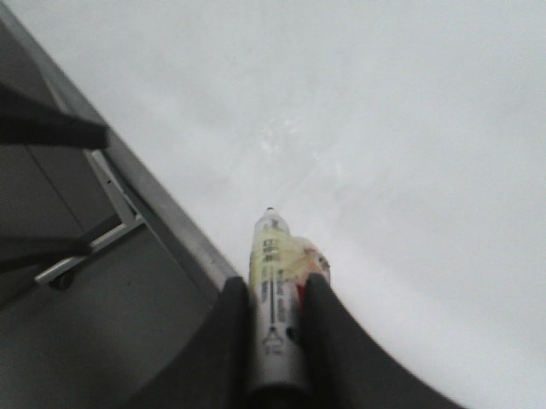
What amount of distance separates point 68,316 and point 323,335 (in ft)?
4.509

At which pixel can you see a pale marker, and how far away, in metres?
(275, 294), 0.110 metres

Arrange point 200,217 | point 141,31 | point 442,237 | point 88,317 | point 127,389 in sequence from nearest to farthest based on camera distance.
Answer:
point 442,237 → point 200,217 → point 141,31 → point 127,389 → point 88,317

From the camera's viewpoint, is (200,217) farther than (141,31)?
No

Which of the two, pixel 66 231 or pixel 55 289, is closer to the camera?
pixel 66 231

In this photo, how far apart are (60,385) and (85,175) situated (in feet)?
1.904

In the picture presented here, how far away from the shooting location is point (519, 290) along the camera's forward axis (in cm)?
19.6

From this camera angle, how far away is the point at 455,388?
20.8cm

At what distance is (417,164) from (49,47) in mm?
420

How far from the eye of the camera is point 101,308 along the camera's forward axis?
125.6cm

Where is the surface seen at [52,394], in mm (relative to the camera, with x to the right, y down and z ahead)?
(-603, 537, 1134)

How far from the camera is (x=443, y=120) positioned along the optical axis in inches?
8.65

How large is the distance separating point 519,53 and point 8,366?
1420 mm

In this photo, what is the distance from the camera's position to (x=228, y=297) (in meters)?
0.099

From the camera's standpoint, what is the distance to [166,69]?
13.69 inches

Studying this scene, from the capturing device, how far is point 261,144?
0.286 m

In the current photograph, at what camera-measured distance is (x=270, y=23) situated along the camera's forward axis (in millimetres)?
288

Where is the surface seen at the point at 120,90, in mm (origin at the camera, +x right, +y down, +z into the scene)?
(-141, -95, 381)
